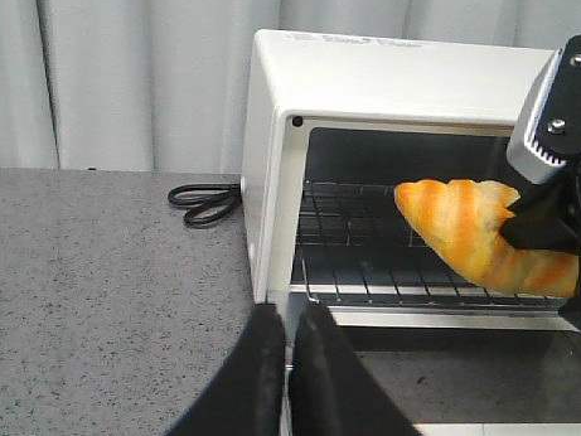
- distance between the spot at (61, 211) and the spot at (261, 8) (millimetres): 297
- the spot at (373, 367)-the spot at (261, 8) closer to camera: spot at (373, 367)
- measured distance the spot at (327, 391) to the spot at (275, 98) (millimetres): 355
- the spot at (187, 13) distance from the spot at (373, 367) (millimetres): 410
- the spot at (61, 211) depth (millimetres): 639
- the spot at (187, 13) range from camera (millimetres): 653
